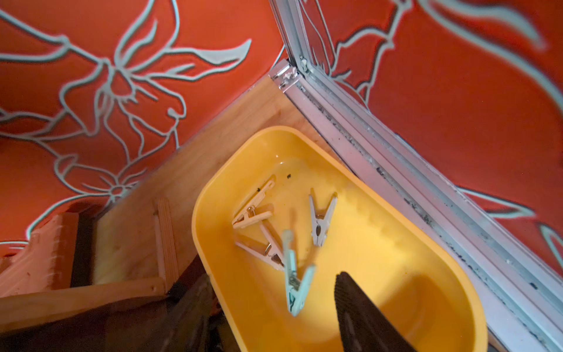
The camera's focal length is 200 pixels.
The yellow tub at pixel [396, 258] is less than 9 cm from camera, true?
No
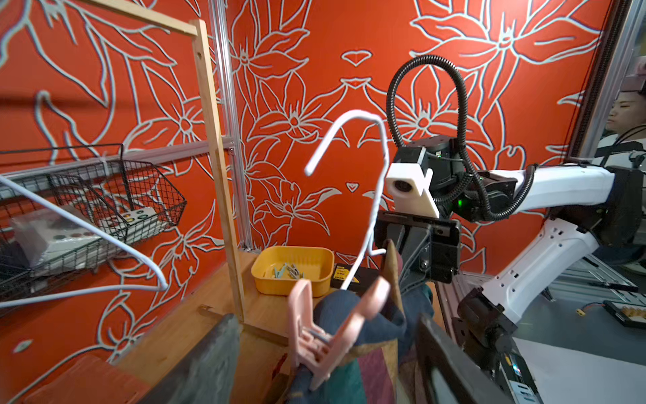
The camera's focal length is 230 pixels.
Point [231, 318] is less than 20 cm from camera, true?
Yes
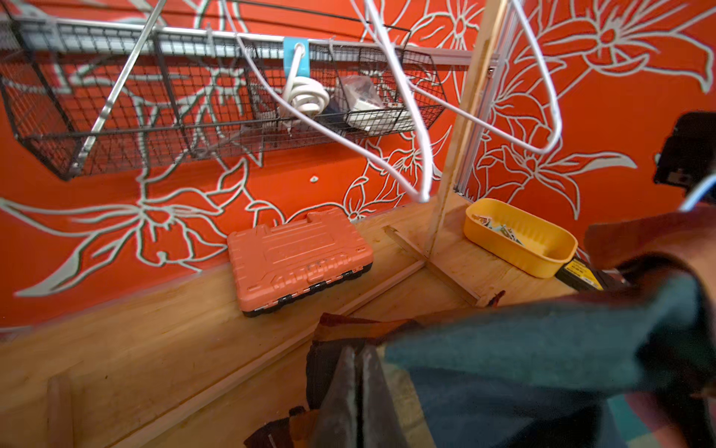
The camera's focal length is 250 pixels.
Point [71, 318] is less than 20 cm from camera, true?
No
